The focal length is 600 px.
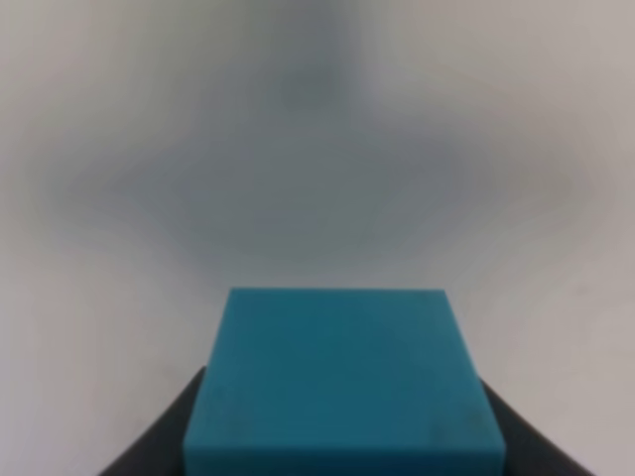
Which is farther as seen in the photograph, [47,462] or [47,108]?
[47,462]

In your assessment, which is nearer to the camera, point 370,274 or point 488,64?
point 488,64

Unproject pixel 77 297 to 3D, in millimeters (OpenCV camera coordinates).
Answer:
(-77, 20, 198)

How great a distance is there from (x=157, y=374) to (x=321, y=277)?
0.223ft

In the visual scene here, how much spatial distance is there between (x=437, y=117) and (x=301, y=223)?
5.1 centimetres

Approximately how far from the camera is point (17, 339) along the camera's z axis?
205mm

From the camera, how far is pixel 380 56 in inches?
6.47

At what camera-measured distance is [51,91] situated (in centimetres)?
17.1

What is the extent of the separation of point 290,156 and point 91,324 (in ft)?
0.291

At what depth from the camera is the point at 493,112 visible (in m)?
0.170

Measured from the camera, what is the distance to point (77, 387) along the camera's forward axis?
211mm

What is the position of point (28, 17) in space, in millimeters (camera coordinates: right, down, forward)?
(-77, -58, 163)

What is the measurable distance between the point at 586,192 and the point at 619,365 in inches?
2.49

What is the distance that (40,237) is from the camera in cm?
19.0

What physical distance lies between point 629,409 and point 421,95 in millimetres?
131

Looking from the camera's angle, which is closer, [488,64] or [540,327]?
[488,64]

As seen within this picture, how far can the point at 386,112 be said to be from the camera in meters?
0.171

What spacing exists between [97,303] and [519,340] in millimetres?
138

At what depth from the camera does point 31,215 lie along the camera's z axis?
0.187 metres

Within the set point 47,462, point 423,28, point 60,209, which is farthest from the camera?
point 47,462

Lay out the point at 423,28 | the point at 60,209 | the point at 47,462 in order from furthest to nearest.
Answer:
the point at 47,462 > the point at 60,209 > the point at 423,28

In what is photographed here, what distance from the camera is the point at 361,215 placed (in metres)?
0.183

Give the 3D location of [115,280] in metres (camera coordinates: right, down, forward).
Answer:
(-0.064, 0.014, 0.195)
